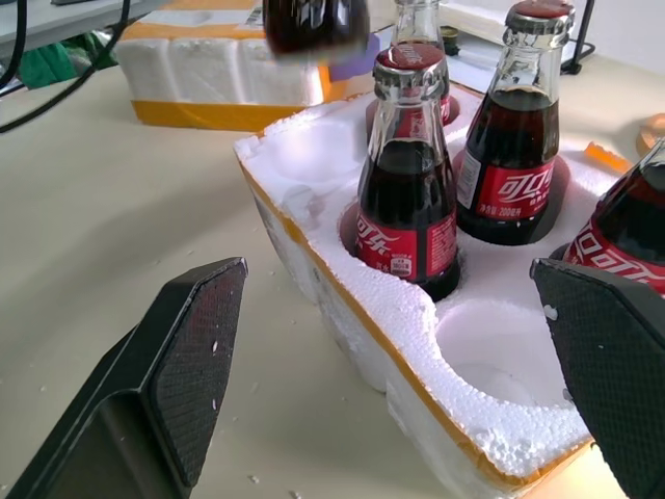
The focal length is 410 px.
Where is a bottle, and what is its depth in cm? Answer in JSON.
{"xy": [407, 231], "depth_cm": 18.8}
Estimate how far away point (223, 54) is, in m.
0.43
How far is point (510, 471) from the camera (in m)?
0.13
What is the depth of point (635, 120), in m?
0.42
